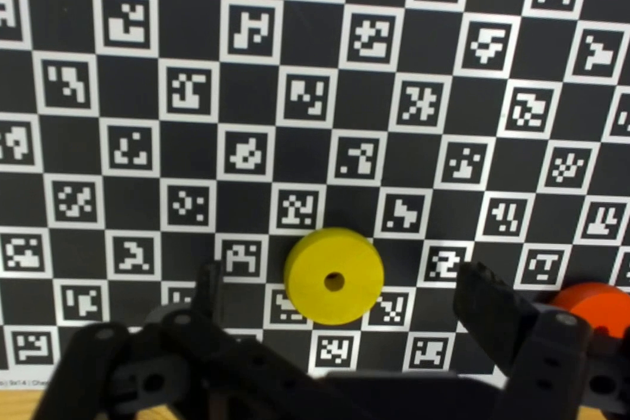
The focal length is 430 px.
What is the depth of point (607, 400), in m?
0.113
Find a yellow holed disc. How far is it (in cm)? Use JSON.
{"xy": [335, 261], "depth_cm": 15.6}
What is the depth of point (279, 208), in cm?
16.0
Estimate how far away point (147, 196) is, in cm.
15.6
